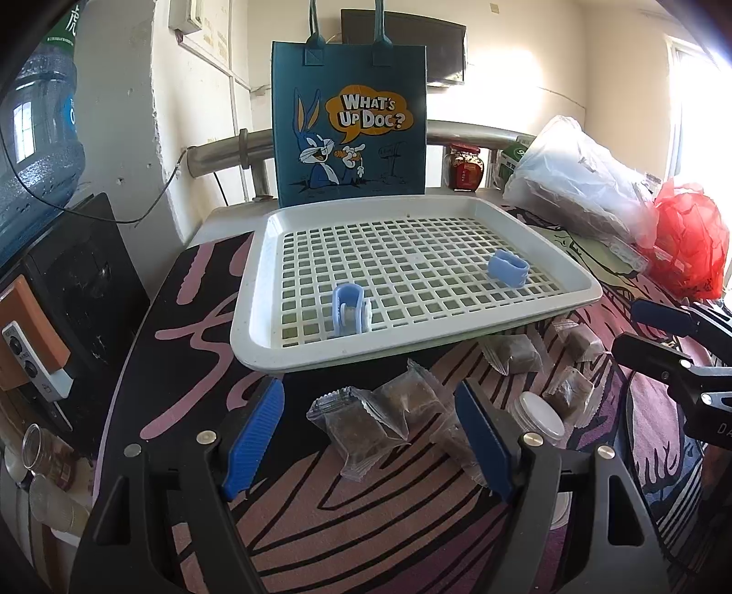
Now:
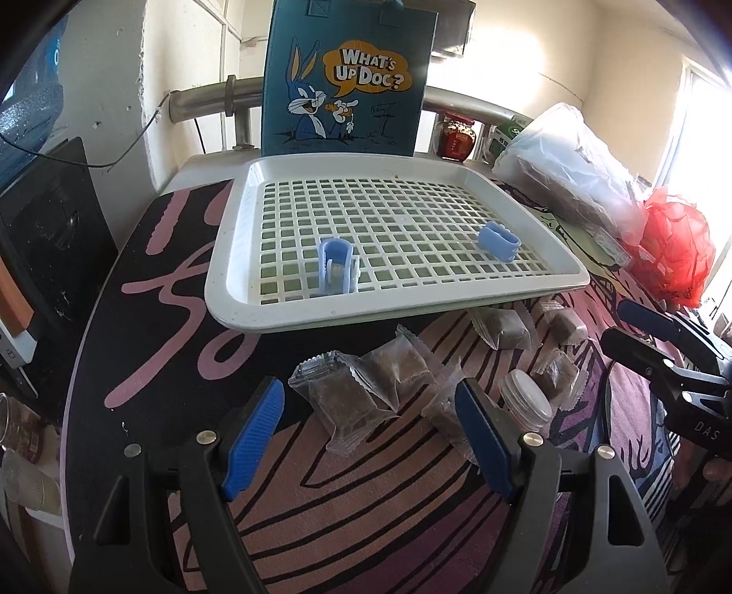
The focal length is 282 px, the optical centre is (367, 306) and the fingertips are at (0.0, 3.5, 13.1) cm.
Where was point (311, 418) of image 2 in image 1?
[328, 449]
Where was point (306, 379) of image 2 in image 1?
[322, 413]
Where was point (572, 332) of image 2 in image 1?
[586, 348]
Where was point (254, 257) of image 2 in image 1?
[275, 305]
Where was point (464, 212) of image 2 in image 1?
[475, 243]
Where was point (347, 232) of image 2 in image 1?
[362, 275]
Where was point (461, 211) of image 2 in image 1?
[472, 243]
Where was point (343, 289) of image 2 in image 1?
[356, 329]
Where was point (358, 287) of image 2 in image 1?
[372, 327]
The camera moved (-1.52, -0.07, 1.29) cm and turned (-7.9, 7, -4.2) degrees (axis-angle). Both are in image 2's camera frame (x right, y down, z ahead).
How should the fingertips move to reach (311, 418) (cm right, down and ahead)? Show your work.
Same point in image 1: (328, 449)
Lens distortion: large, but it has little effect on this depth
Without the rotation = (328, 449) rotated by (7.9, -7, 4.2) degrees = (287, 402)
Disparity in x = 287 − 311 = -24 px
Pixels from centre = 287 − 367 = -80 px
Depth = (focal length × move right − pixels from centre × move ahead) ÷ disparity = (282 × (-1.52) − (-80) × 1.29) ÷ (-24) = (-428.64 − (-103.2)) ÷ (-24) = -325.44 ÷ (-24) = 13.6 cm
Right of the camera ≈ -2.9 cm
Down from the camera ≈ 5.8 cm
Offset = (right, down, depth) − fingertips = (-2.9, 5.8, 13.6) − (0.0, 3.5, 13.1) = (-2.9, 2.3, 0.5) cm
Between the fingers? no
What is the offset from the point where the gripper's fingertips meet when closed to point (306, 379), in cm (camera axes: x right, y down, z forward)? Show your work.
Same point in image 1: (322, 413)
Lens distortion: small
Without the rotation = (322, 413) rotated by (7.9, -7, 4.2) degrees = (282, 368)
Disparity in x = 282 − 306 = -24 px
Pixels from centre = 282 − 367 = -85 px
Depth = (focal length × move right − pixels from centre × move ahead) ÷ disparity = (282 × (-1.52) − (-85) × 1.29) ÷ (-24) = (-428.64 − (-109.65)) ÷ (-24) = -318.99 ÷ (-24) = 13.3 cm
Right of the camera ≈ -3.0 cm
Down from the camera ≈ 3.6 cm
Offset = (right, down, depth) − fingertips = (-3.0, 3.6, 13.3) − (0.0, 3.5, 13.1) = (-3.0, 0.1, 0.2) cm
Between the fingers? maybe
